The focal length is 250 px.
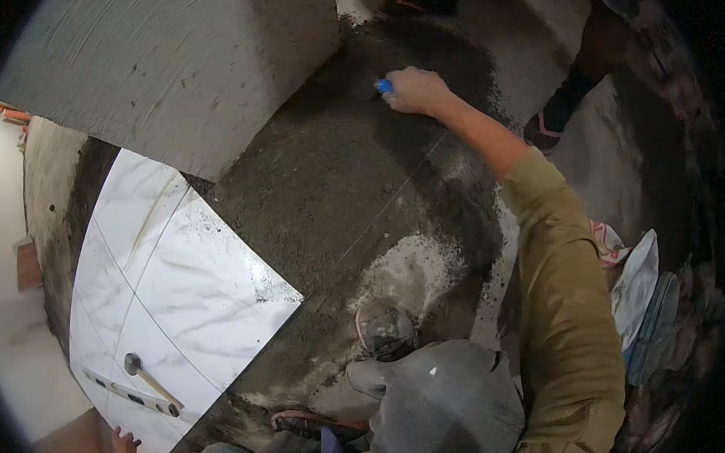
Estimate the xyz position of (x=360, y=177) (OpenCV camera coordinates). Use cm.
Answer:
(-0.4, -10.3, 52.9)

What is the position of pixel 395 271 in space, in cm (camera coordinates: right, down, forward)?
(7.0, 9.6, 53.1)

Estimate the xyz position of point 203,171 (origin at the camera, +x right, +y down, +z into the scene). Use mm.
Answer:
(-336, -120, 449)

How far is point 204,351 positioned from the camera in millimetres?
504

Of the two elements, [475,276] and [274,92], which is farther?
[475,276]

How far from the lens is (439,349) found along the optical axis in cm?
18.2

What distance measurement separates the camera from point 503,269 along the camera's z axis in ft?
1.766

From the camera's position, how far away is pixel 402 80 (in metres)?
0.373

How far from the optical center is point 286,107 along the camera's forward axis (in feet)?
1.771

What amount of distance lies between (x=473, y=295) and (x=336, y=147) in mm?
461

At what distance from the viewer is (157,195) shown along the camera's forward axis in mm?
518

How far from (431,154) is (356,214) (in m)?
0.217

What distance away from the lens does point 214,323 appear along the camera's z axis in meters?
0.509

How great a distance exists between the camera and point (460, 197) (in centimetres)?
53.3

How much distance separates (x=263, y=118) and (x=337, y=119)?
176 millimetres

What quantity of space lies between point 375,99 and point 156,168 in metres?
0.612

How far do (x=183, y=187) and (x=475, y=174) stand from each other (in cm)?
72.1

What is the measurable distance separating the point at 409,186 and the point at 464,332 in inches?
14.54

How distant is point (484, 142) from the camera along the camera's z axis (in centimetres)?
28.9
